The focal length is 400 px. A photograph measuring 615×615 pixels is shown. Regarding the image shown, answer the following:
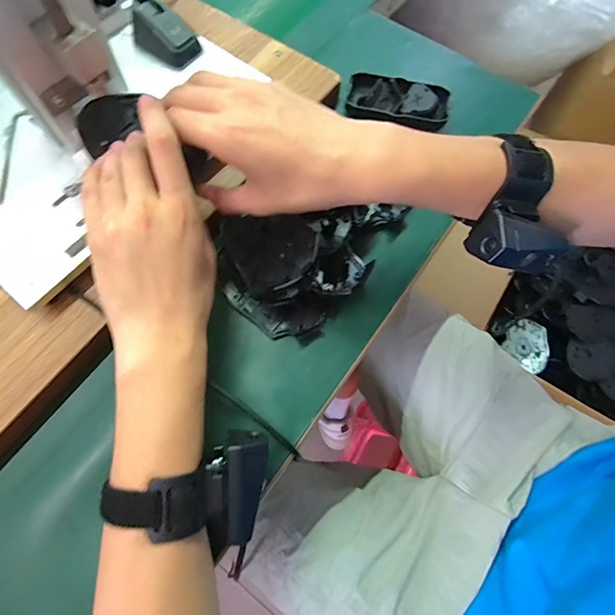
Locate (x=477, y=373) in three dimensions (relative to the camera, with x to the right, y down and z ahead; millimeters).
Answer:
(207, 79, 493)

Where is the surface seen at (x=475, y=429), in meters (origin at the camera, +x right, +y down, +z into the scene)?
(0.195, 0.141, 0.476)

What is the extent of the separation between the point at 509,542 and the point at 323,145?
1.402ft

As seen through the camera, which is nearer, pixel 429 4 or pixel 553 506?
pixel 553 506

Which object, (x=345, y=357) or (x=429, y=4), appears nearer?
(x=345, y=357)

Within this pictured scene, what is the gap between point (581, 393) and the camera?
0.733 metres

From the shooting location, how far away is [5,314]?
32.4 cm

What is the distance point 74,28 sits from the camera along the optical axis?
0.244 metres

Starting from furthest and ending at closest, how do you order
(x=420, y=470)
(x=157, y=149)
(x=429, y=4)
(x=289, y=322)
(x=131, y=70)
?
(x=429, y=4), (x=420, y=470), (x=131, y=70), (x=289, y=322), (x=157, y=149)

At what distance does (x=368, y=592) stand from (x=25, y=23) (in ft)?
1.779

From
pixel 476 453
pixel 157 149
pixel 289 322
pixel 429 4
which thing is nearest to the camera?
pixel 157 149

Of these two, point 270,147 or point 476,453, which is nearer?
point 270,147

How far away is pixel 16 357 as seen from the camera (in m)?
0.312

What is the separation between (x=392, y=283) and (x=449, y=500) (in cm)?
26.1

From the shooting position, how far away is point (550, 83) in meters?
1.116

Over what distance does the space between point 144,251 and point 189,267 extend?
29 millimetres

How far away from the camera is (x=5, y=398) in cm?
30.1

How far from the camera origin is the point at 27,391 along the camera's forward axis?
30.5cm

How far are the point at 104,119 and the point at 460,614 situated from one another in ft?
1.808

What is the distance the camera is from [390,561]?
41.8cm

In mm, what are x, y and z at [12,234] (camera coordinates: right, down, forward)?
(-245, -61, 321)

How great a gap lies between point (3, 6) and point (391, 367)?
1.613 ft

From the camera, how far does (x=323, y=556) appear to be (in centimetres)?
41.4
